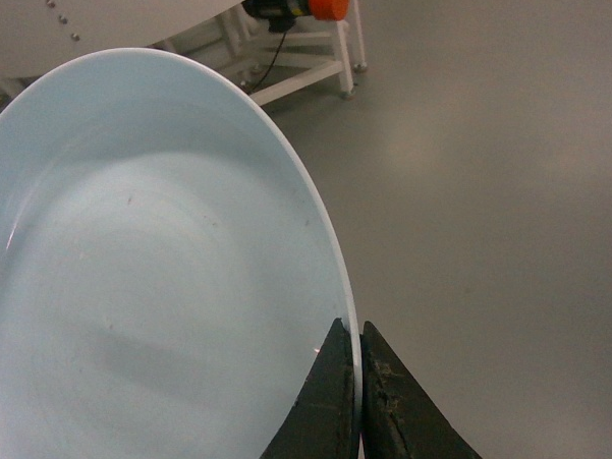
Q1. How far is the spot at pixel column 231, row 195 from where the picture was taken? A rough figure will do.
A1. The depth is 13 cm.

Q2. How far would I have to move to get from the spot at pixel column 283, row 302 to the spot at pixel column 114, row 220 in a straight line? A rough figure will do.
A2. Roughly 8 cm in a straight line.

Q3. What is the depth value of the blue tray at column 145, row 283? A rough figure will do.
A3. The camera is 14 cm from the blue tray at column 145, row 283.

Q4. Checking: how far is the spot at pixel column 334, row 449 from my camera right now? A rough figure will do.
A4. Roughly 6 cm.

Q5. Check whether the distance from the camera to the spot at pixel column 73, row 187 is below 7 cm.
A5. nope

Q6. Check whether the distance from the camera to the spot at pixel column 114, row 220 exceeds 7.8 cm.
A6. yep

